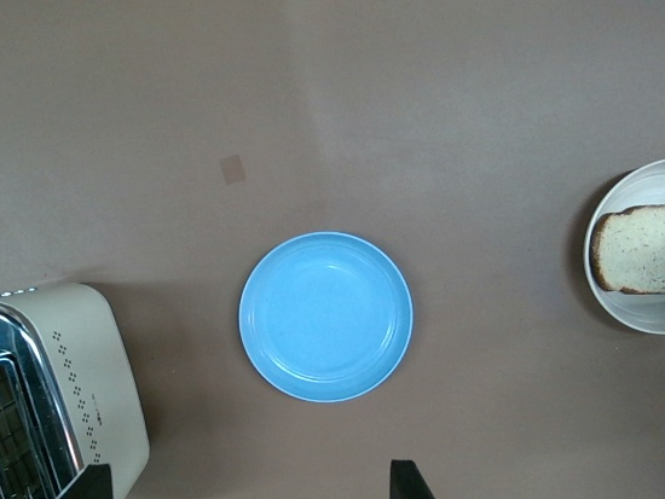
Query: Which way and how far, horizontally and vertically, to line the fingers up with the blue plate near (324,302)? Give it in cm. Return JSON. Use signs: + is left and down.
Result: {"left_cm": -5.6, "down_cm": -1.9}
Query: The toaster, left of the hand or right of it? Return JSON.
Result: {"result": "left"}
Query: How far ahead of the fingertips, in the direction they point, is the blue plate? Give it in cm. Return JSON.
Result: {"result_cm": 38.6}
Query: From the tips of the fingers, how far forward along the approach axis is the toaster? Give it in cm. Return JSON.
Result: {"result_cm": 21.7}
